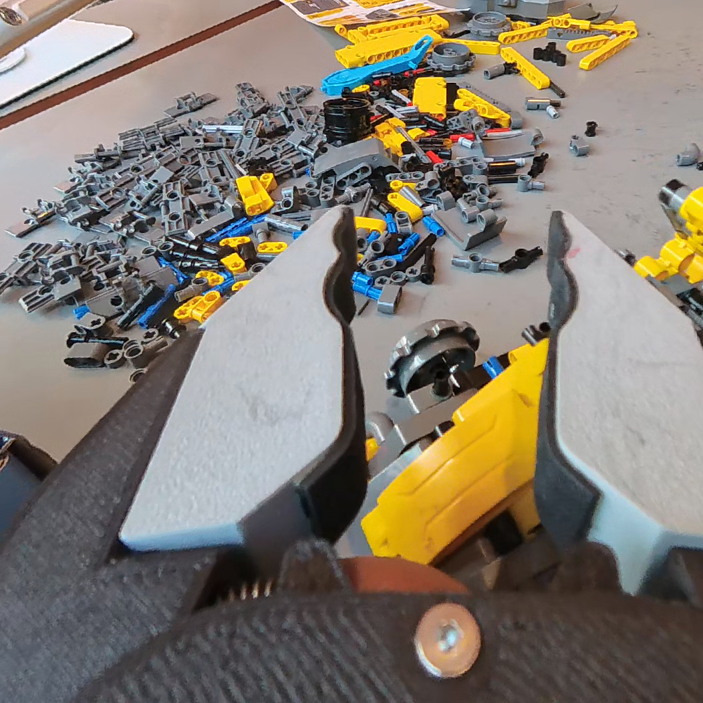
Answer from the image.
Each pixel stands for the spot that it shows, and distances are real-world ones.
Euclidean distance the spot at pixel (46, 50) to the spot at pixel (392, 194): 39.5cm
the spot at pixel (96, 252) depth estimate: 30.0cm
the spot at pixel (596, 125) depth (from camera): 31.3cm
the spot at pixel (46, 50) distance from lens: 49.6cm
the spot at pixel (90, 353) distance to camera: 25.6cm
